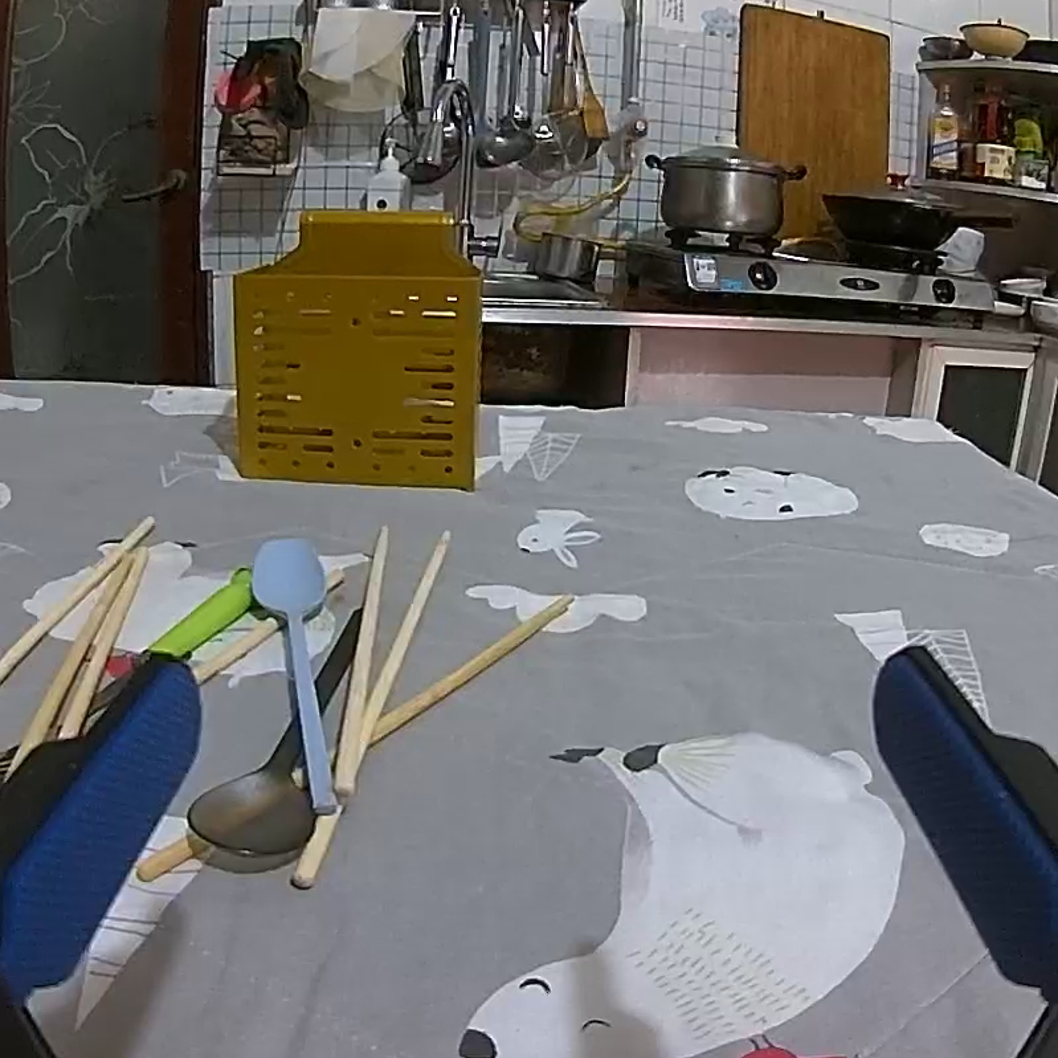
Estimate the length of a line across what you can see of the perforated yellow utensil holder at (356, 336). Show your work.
Actual size ≈ 15.0 cm
Edges: (237, 350), (480, 350)
Apparent size = 480 - 237 = 243 px
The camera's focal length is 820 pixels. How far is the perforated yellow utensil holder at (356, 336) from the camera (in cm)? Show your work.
Depth = focal length · actual size / apparent size = 820 · 15.0 / 243 = 50.6 cm
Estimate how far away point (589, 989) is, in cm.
16.2
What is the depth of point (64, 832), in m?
0.065
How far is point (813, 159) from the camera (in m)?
1.845
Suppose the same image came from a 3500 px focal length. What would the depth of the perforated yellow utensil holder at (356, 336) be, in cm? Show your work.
Depth = focal length · actual size / apparent size = 3500 · 15.0 / 243 = 216.0 cm
